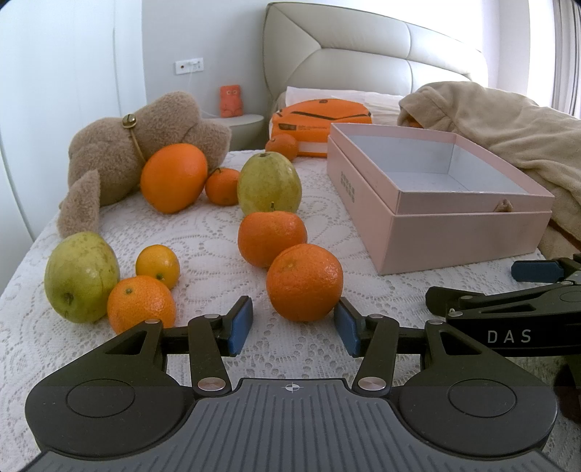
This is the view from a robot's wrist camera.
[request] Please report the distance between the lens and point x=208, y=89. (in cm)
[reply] Its depth is about 137.4 centimeters.
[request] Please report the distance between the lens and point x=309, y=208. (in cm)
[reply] About 26.1 centimeters.
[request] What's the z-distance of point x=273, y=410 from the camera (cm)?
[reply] The depth is 5.2 centimeters.
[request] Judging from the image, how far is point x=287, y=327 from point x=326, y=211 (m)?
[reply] 0.139 meters or so.
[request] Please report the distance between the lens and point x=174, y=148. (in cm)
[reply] The depth is 23.8 centimeters.
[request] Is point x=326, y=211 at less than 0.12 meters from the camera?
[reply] No
